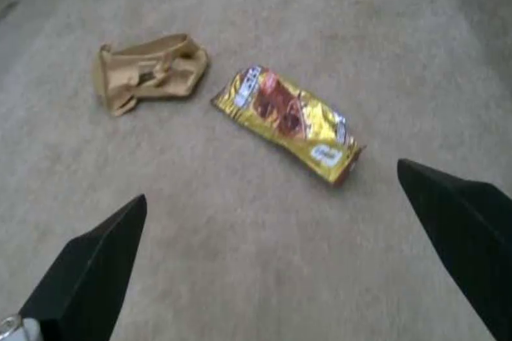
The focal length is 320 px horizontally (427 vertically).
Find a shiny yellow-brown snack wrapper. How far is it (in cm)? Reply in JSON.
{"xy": [262, 101], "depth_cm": 39.5}
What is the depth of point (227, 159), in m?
0.368
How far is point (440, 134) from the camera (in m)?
0.334
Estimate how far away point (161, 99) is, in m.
0.456
